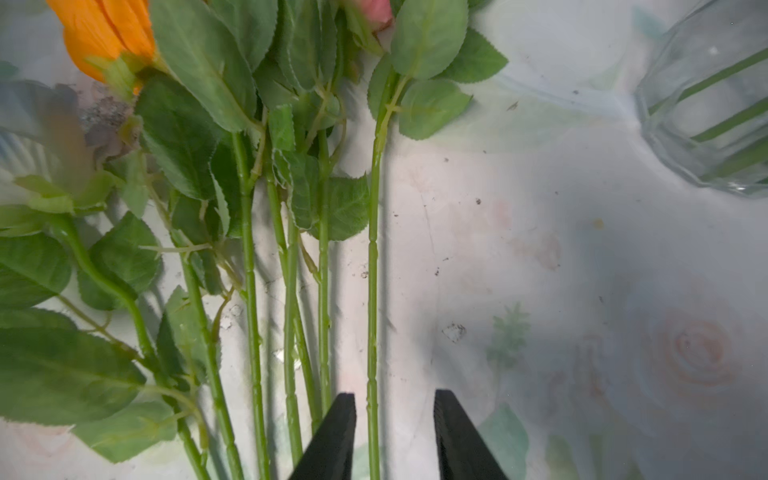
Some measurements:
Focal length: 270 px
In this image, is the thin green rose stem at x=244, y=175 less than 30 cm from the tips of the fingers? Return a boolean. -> true
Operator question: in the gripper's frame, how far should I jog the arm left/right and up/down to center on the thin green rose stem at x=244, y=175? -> left by 7.5 cm, up by 5.7 cm
